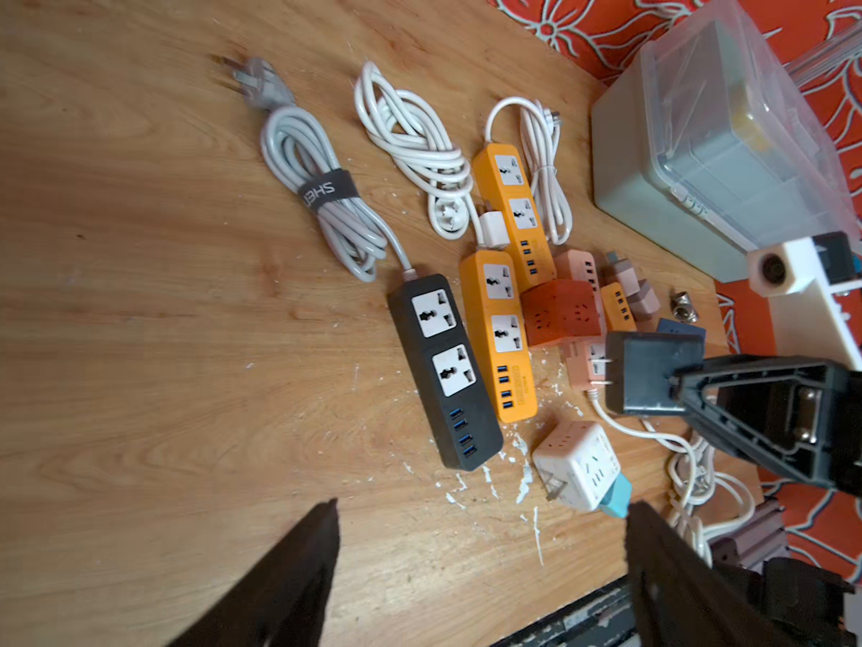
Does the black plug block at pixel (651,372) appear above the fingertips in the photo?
Yes
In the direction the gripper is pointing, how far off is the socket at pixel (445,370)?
Around 18.9 cm
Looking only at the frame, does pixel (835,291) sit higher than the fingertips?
Yes
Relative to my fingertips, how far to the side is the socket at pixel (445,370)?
Left: 2.6 cm
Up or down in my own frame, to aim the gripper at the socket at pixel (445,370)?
Down
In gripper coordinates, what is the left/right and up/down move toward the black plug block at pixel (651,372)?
Right: 10.4 cm, then down: 3.9 cm
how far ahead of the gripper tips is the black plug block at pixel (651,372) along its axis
Around 11.6 cm
